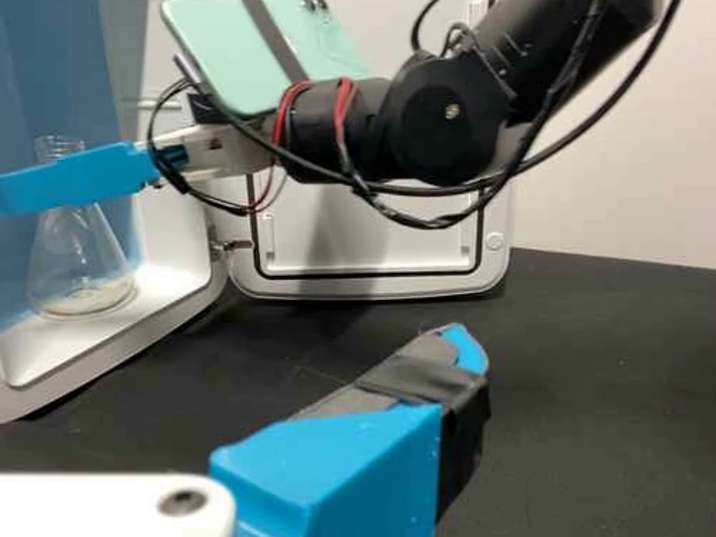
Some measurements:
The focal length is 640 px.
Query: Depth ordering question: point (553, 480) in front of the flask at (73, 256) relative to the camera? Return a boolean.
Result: True
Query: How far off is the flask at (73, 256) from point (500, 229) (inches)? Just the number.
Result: 12.9
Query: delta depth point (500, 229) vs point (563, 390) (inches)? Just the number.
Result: 5.8
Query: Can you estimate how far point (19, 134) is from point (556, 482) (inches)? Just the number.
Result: 19.5
